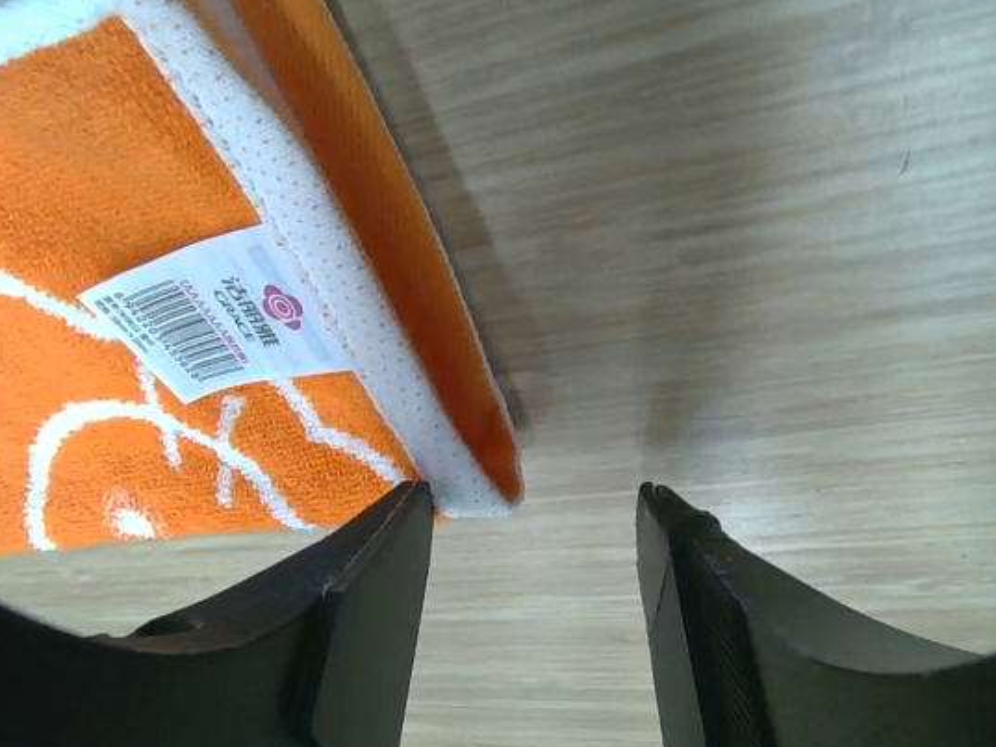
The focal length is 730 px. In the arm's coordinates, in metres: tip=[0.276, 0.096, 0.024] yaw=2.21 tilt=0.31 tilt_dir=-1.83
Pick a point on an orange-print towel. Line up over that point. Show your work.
Orange-print towel: pixel (140, 117)
Going straight down, the gripper lands at: (546, 453)
Gap right in the picture ≈ -0.063 m
Gap up in the picture ≈ 0.073 m
Picture right, in the arm's axes = (cos(yaw), sin(yaw)) = (cos(2.21), sin(2.21)) = (-0.597, 0.803)
Picture up, in the arm's axes = (-sin(yaw), cos(yaw)) = (-0.803, -0.597)
Move = gap right × picture right + gap up × picture up = -0.063 × (-0.597, 0.803) + 0.073 × (-0.803, -0.597) = (-0.021, -0.094) m
Goal = tip + move = (0.276, 0.096) + (-0.021, -0.094) = (0.255, 0.002) m
Length of the move = √((-0.021)² + (-0.094)²) = 0.096 m
Lined up to begin with (within 0.02 m)? 0.096 ≥ 0.02, so no
